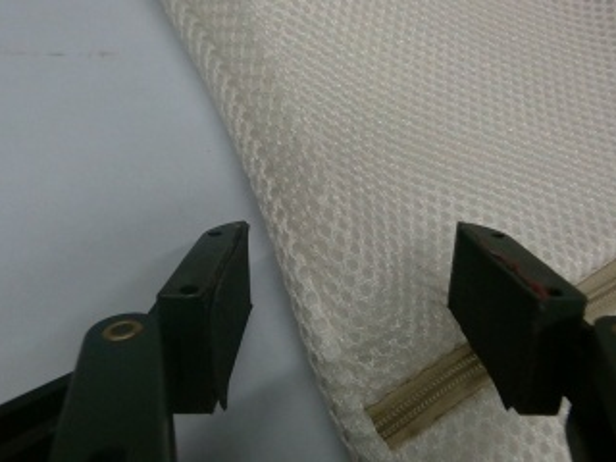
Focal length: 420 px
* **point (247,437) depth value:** 0.105 m.
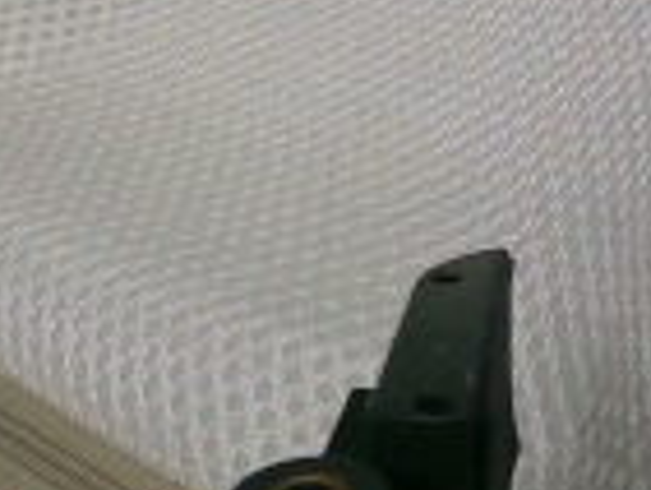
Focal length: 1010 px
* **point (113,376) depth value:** 0.142 m.
